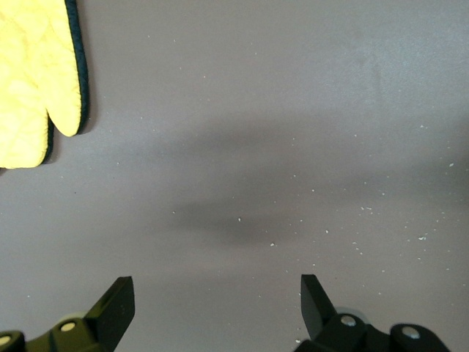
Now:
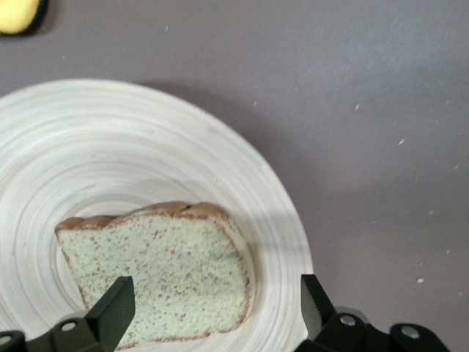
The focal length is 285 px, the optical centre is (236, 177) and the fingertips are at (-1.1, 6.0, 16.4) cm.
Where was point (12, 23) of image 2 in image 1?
[32, 163]
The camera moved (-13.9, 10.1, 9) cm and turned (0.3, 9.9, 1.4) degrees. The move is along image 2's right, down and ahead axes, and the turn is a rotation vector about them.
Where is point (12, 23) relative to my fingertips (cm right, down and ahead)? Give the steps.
In image 1: (32, 163)
Lens distortion: small
With the camera's turn undone = (32, 163) rotated by (-0.3, -9.9, -1.4) degrees = (-54, 169)
Shift in y = 169 − 23 = 146 px
Pixels from centre = 169 − 177 = -8 px
Depth = (focal length × move down − pixels from centre × move ahead) ÷ shift = (285 × 10.1 − (-8) × 9) ÷ 146 = (2878.5 − (-72)) ÷ 146 = 2950.5 ÷ 146 = 20.2 cm
Right of the camera = (x − centre x) × depth ÷ focal length = (12 − 236) × 20.2 ÷ 285 = -15.9 cm
Down from the camera = (y − centre y) × depth ÷ focal length = (23 − 177) × 20.2 ÷ 285 = -10.9 cm
Offset = (right, down, depth) − fingertips = (-15.9, -10.9, 20.2) − (-1.1, 6.0, 16.4) = (-14.8, -16.9, 3.8) cm
Would closing now pinch that exact spot? no
